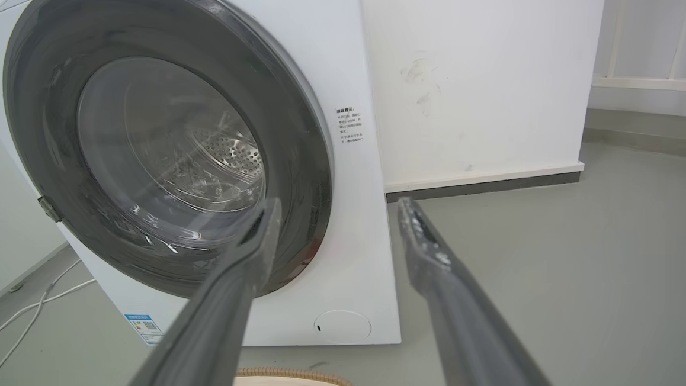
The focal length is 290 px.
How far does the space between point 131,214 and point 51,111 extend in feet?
0.645

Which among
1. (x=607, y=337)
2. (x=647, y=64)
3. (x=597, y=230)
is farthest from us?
(x=647, y=64)

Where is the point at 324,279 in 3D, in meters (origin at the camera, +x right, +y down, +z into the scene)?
(-0.034, 0.157, 0.533)

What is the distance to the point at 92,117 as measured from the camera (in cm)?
41.8

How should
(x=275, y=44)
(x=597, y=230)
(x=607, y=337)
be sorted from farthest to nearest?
(x=597, y=230)
(x=607, y=337)
(x=275, y=44)

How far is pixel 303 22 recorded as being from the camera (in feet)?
1.073

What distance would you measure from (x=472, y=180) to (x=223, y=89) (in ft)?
3.162

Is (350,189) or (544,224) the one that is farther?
(544,224)

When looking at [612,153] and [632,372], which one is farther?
[612,153]

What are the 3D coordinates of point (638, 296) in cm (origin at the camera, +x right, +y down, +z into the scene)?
(66.0, 23.3, 63.4)

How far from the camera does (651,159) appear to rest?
1.078m

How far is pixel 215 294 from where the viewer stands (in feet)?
0.233

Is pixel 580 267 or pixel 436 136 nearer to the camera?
pixel 580 267

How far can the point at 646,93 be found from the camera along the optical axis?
124.0cm

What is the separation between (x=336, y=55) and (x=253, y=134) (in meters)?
0.143

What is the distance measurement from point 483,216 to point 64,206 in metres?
1.075

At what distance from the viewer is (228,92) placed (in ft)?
1.133

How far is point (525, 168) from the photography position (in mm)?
1047

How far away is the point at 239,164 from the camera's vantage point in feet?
1.565

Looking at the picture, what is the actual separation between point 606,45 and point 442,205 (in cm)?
98.8

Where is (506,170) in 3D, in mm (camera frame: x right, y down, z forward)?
(589, -84, 1059)

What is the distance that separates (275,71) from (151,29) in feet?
0.504

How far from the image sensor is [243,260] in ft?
0.270
